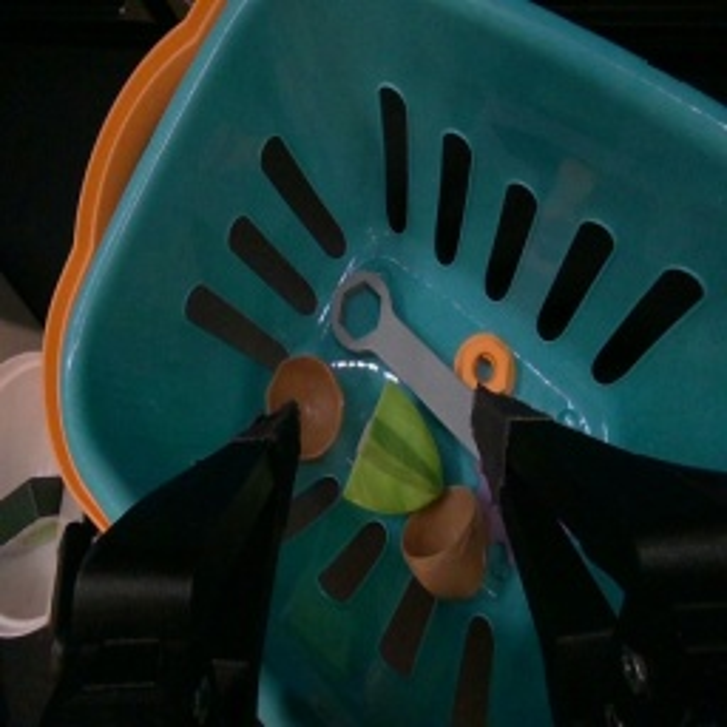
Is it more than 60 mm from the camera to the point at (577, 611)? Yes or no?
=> yes
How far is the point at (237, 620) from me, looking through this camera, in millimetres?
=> 105 mm
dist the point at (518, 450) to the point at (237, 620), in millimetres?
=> 75 mm
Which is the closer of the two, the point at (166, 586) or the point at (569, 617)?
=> the point at (166, 586)
